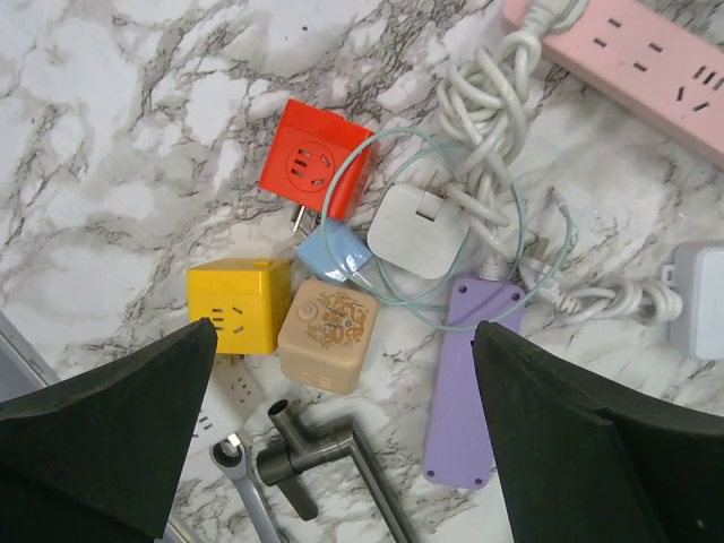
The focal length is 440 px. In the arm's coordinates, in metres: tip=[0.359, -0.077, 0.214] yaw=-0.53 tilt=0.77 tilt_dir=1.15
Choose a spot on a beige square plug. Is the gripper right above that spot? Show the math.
Beige square plug: at (328, 327)
Spot straight below the gripper: (384, 272)
Gap right in the picture ≈ -0.033 m
Gap up in the picture ≈ -0.030 m
Picture right, in the arm's axes = (cos(yaw), sin(yaw)) = (cos(-0.53), sin(-0.53)) = (0.863, -0.506)
Picture up, in the arm's axes = (-sin(yaw), cos(yaw)) = (0.506, 0.863)
Move = gap right * picture right + gap up * picture up = -0.033 * (0.863, -0.506) + (-0.030) * (0.506, 0.863) = (-0.044, -0.009) m
Target = tip + move = (0.359, -0.077) + (-0.044, -0.009) = (0.315, -0.086) m
Distance to move = sqrt((-0.044)^2 + (-0.009)^2) = 0.045 m
Lined up (within 0.02 m)? 0.045 >= 0.02, so no
